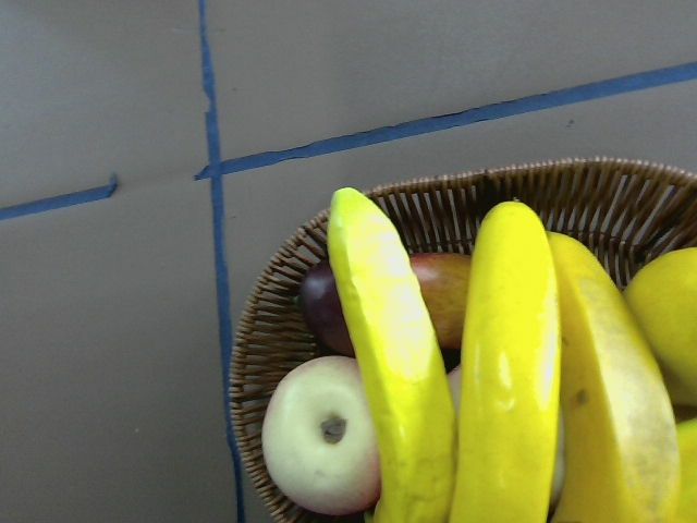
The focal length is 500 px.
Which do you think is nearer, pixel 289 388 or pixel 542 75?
pixel 289 388

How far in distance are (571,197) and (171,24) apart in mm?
322

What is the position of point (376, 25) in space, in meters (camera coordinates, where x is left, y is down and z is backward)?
(-0.018, -0.162, -0.349)

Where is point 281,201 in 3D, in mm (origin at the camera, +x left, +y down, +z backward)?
(48, -42, -355)

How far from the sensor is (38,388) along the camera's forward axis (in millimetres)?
396

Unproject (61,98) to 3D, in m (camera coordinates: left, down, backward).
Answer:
(0.238, -0.133, -0.414)

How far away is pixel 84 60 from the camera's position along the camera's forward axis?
412 mm

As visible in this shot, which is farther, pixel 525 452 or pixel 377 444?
pixel 377 444

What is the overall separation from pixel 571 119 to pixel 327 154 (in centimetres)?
15.8

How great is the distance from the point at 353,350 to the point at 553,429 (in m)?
0.111

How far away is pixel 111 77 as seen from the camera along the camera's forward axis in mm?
403

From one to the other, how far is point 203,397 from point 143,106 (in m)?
0.227

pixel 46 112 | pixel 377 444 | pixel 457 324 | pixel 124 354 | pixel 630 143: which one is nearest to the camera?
pixel 377 444

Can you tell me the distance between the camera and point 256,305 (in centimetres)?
30.6

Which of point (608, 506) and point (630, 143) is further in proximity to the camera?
point (630, 143)

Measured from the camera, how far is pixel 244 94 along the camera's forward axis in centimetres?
37.0

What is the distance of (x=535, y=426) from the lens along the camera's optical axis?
197 mm

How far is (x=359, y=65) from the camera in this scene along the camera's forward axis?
1.144 feet

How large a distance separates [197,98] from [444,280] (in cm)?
24.2

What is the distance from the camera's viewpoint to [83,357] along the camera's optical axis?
38.7cm

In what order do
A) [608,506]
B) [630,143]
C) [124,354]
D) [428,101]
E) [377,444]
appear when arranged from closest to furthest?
[608,506] < [377,444] < [630,143] < [428,101] < [124,354]

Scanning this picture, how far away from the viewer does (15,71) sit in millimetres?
431
